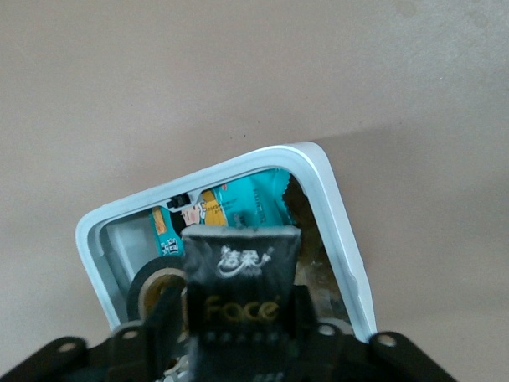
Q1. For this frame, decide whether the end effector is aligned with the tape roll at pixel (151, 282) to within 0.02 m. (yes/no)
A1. no

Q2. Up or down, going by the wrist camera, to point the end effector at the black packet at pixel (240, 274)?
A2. up

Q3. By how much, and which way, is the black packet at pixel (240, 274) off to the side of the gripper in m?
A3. right by 0.004 m

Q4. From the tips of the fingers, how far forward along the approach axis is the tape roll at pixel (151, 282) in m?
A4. approximately 0.036 m

